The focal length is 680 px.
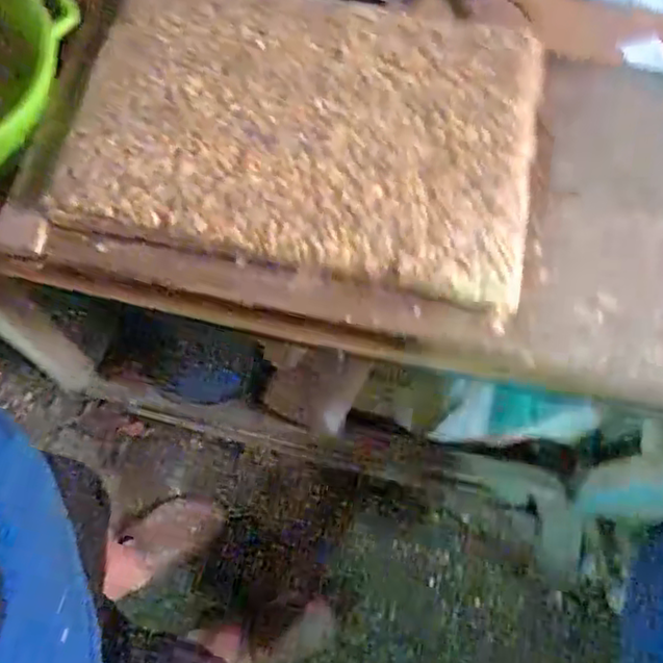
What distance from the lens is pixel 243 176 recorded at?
0.54m

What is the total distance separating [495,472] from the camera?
4.465ft

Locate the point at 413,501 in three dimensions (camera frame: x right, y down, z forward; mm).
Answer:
(155, 320, 1308)

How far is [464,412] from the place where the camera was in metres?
1.15

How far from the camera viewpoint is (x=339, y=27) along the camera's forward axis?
58.6 centimetres

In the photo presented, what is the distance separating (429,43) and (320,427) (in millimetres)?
851

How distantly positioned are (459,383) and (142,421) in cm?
61.3

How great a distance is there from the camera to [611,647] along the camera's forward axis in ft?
4.08

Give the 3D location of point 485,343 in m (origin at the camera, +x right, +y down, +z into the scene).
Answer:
(0.123, 0.009, 0.552)

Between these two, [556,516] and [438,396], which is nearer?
[438,396]

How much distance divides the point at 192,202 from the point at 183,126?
0.07 m

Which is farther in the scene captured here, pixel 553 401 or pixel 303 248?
pixel 553 401

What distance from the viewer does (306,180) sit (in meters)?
0.54

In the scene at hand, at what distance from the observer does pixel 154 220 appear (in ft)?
1.71

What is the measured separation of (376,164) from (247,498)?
903 millimetres

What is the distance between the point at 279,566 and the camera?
1293 mm

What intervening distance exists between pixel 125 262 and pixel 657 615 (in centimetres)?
113.5

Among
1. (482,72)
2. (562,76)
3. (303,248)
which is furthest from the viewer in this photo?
(562,76)

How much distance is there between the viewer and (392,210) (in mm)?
530

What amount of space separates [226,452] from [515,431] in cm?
54.1

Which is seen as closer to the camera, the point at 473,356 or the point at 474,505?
the point at 473,356

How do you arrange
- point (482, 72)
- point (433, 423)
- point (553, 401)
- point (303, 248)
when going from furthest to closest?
point (433, 423), point (553, 401), point (482, 72), point (303, 248)

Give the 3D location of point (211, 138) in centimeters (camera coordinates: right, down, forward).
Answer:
(-9.7, -15.7, 54.7)
